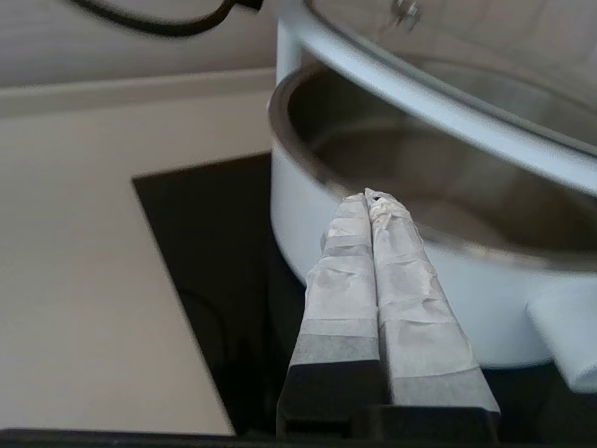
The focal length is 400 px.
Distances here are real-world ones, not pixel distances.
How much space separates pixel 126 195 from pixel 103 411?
0.213 meters

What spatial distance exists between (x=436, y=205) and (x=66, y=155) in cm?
39.0

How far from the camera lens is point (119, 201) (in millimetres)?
378

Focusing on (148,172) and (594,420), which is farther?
(148,172)

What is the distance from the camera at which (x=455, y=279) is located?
20.9 centimetres

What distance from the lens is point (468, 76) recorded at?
0.418 metres

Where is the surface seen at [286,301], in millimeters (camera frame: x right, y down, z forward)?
(-8, 57, 296)

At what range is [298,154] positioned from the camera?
0.841 ft

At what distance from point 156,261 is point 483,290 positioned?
23.9 centimetres

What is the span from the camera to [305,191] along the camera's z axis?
0.843 ft

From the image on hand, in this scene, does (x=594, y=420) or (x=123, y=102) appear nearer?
(x=594, y=420)

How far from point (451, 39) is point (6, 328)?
60.8 cm

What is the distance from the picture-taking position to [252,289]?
304mm

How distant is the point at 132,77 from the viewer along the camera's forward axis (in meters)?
0.573

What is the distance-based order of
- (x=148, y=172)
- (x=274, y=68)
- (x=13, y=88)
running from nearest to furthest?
(x=148, y=172), (x=13, y=88), (x=274, y=68)

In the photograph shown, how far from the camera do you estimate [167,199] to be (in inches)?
15.21

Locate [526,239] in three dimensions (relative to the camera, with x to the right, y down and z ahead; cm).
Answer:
(22.5, 1.5, 37.2)

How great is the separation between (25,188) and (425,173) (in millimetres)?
394

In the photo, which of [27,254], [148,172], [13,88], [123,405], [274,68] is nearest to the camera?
[123,405]

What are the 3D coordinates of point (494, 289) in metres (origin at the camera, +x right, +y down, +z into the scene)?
(0.105, 0.035, 0.204)

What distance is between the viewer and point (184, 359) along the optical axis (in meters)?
0.254

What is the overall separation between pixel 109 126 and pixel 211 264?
0.273 meters
